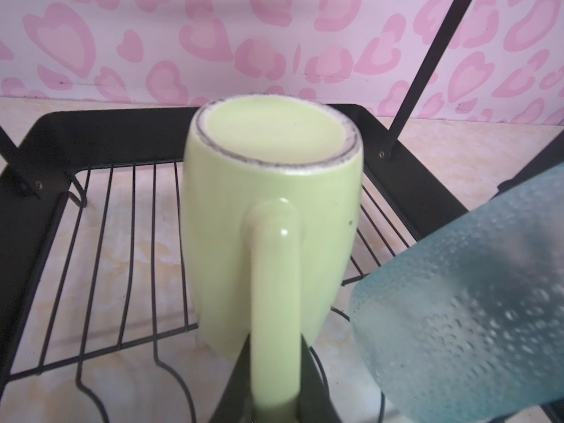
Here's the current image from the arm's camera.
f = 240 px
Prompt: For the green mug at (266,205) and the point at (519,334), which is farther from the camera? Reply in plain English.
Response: Out of the green mug at (266,205) and the point at (519,334), the one further from the camera is the point at (519,334).

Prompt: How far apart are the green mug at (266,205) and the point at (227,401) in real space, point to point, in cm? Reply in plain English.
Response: From the green mug at (266,205) to the point at (227,401) it is 5cm.

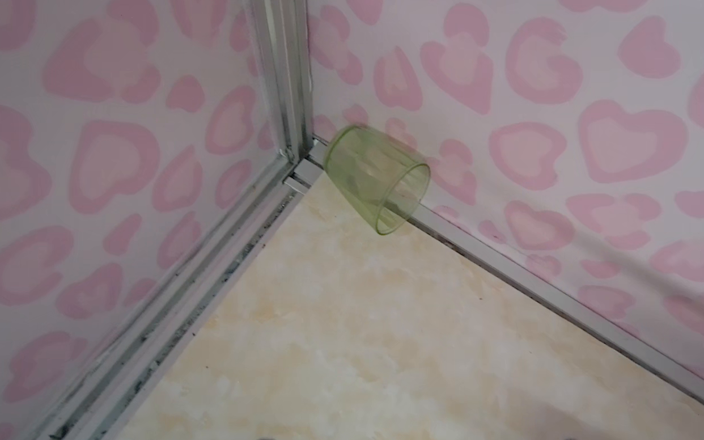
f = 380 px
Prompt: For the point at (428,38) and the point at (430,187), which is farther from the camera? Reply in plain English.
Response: Out of the point at (428,38) and the point at (430,187), the one further from the camera is the point at (430,187).

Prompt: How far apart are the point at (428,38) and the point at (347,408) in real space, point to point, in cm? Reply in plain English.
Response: From the point at (428,38) to the point at (347,408) it is 31cm.

